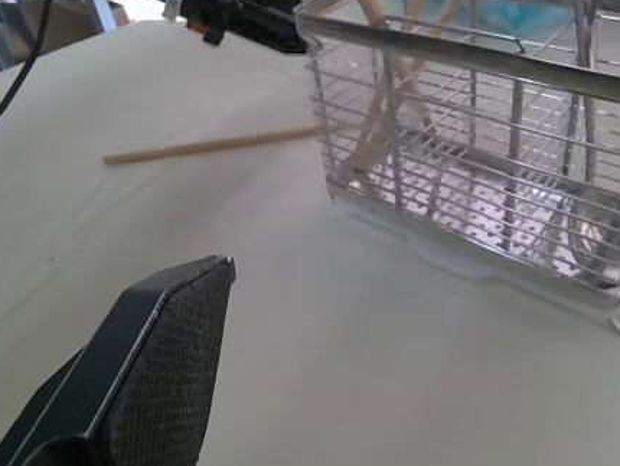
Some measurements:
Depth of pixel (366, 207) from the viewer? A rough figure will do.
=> About 0.39 m.
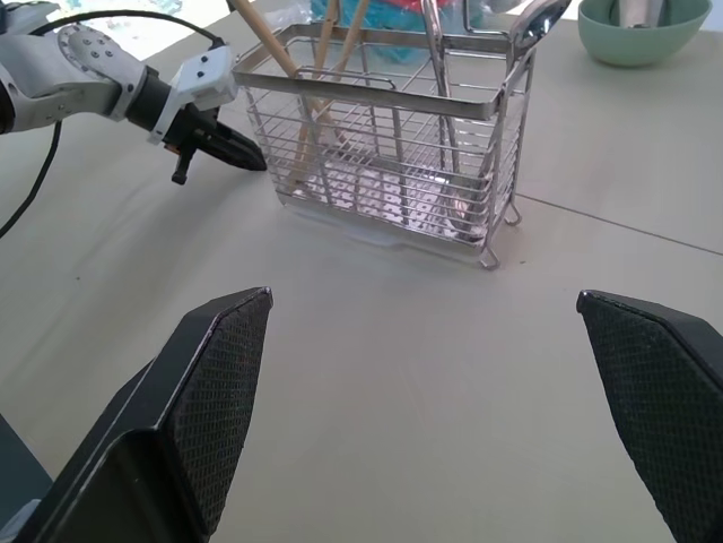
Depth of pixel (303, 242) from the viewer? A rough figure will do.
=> About 0.40 m.
